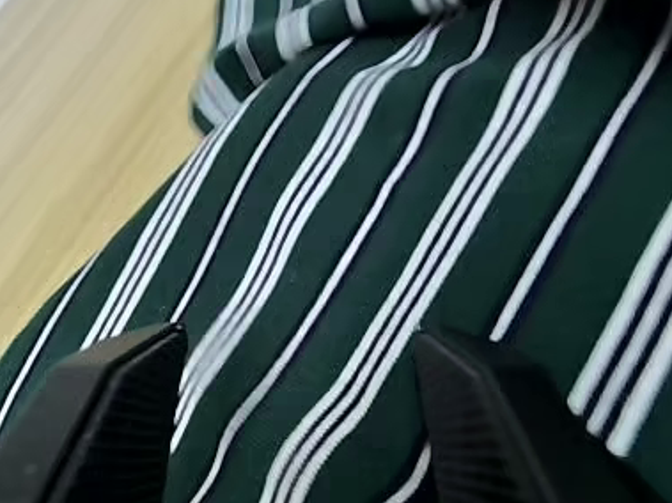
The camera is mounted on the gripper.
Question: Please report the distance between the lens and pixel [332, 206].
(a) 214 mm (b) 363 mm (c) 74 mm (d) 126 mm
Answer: d

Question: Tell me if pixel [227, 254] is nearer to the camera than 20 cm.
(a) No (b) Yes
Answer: b

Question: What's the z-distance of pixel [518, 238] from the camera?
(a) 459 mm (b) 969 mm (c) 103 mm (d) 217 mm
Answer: c

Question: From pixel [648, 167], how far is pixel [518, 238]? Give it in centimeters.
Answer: 2.3 cm

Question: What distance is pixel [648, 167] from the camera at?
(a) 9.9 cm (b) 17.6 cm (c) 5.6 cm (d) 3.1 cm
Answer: a

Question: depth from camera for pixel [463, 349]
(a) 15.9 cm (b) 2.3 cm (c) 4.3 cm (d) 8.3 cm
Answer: d

